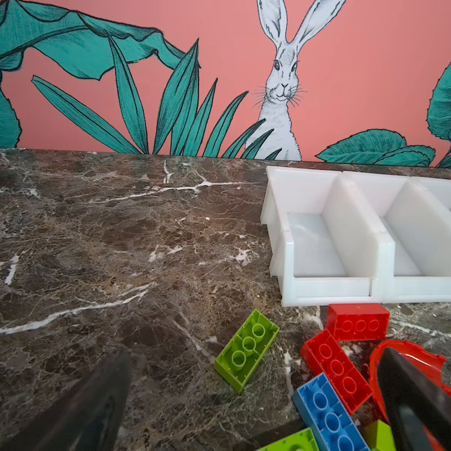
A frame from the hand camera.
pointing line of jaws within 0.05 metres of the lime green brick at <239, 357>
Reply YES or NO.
NO
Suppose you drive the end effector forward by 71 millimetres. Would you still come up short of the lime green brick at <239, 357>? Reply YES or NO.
YES
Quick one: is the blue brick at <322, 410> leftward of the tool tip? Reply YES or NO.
NO
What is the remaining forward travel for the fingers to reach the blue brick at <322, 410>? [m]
It's 0.061 metres.
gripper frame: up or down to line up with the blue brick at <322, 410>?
In the gripper's frame, the vertical direction toward the blue brick at <322, 410> is down.
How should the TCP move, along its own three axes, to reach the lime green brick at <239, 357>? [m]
Move the gripper 0.009 metres to the left, 0.132 metres down and 0.098 metres forward.
